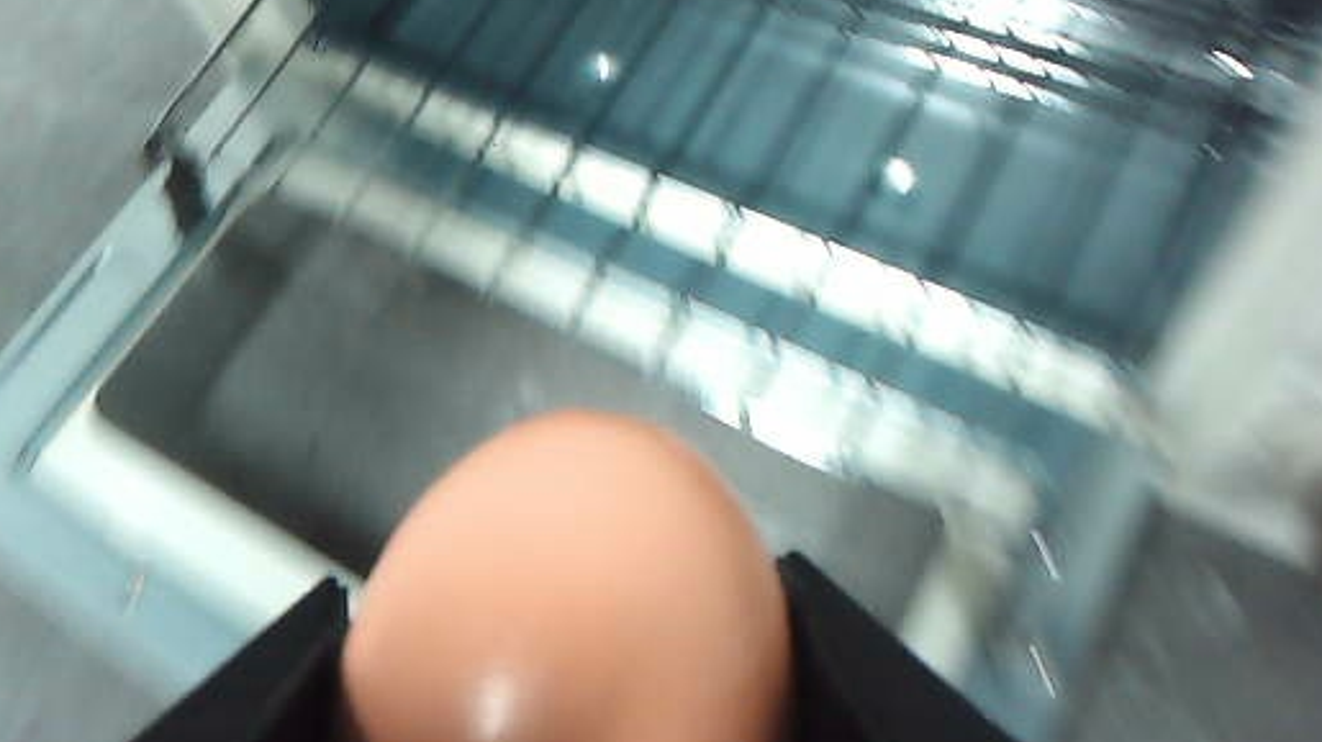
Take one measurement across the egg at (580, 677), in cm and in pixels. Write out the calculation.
Real span: about 3.8 cm
Opposite edges: (342, 677), (786, 677)
Span in the image = 786 - 342 = 444 px
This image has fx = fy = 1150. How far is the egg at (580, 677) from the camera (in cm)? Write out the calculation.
Distance from the camera = focal length * real span / span in the image = 1150 * 3.8 / 444 = 9.8 cm
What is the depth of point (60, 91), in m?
0.443
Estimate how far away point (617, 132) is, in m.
0.367
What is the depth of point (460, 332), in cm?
36.5
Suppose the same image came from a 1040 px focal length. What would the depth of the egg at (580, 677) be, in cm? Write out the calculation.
Distance from the camera = focal length * real span / span in the image = 1040 * 3.8 / 444 = 8.9 cm
